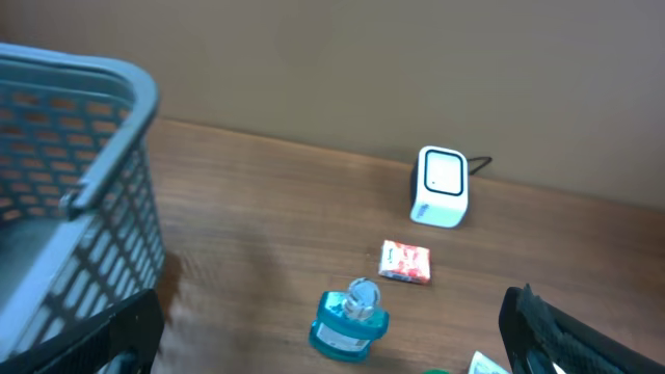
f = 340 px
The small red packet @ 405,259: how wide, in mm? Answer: 75 mm.
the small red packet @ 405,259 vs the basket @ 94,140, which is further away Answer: The small red packet.
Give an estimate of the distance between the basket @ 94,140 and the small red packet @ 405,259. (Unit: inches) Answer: 17.2 in.
